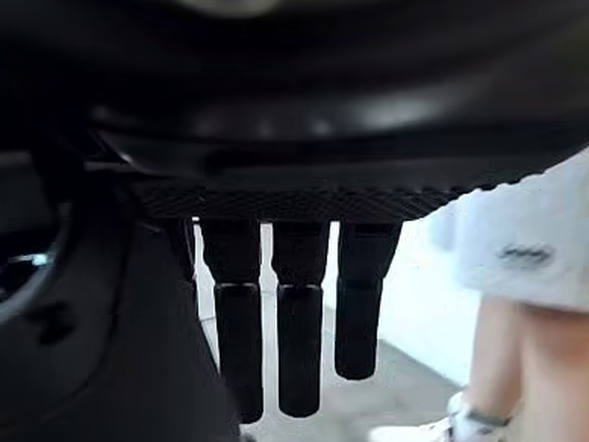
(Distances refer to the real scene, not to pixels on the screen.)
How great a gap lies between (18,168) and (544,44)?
0.058 meters

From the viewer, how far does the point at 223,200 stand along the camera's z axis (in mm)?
77

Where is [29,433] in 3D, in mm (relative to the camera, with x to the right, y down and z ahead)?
(-30, 24, 51)

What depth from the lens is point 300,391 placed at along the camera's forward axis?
0.147 meters

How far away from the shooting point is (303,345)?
144 mm

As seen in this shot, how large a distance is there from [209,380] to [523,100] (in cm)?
6.1

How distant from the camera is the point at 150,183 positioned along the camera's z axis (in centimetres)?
6.7

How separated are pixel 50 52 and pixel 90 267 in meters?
0.023

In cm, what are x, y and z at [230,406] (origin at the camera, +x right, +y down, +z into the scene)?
(-1.2, 3.4, 8.0)

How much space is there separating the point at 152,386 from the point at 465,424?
89.6 centimetres

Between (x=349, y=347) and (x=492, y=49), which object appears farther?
(x=349, y=347)

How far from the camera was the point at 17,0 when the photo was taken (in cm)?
4.3

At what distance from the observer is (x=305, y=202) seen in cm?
8.1

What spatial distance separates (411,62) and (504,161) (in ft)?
0.066

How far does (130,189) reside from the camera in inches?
2.42

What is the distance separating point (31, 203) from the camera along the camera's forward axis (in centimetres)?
5.1

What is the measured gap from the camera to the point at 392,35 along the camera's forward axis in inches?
1.88

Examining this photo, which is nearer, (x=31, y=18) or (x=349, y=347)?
(x=31, y=18)

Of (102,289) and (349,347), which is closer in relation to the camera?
(102,289)

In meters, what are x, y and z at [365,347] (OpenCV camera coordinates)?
(0.024, 0.043, 0.151)
